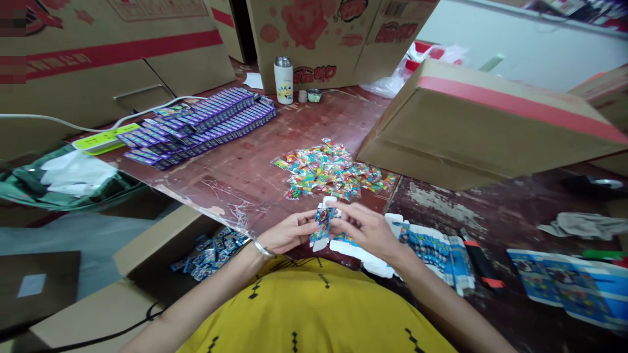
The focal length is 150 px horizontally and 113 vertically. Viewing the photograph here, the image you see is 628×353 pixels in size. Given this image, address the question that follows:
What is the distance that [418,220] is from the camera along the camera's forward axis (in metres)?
0.452

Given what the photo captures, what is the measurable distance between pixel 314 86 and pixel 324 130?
0.359 m

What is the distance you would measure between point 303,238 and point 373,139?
36.9cm

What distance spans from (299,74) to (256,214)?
75.2 cm

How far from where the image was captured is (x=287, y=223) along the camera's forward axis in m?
0.297

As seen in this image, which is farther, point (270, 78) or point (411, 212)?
point (270, 78)

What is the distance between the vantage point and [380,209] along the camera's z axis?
0.451m

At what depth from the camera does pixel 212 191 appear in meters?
0.413

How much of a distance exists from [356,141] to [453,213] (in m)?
0.454

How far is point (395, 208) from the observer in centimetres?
46.3

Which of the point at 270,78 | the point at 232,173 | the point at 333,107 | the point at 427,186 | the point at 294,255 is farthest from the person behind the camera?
the point at 333,107

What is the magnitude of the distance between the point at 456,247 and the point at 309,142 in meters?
0.583

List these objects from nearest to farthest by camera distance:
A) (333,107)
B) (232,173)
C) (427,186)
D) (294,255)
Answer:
(294,255) < (232,173) < (427,186) < (333,107)

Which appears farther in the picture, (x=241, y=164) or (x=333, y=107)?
(x=333, y=107)

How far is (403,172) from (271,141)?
47.8 cm

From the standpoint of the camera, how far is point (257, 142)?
526 mm

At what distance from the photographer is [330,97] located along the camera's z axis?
0.759 m

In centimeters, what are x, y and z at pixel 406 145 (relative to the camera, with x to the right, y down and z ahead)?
(22.9, -10.4, 39.8)

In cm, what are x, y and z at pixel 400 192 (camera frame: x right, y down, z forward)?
(27.0, 7.2, 50.0)

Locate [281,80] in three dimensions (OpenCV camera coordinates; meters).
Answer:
(-0.131, -0.461, 0.565)

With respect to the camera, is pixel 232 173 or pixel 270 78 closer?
pixel 232 173

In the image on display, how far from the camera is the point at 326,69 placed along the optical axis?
68.2 centimetres

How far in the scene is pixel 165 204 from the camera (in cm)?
97.1
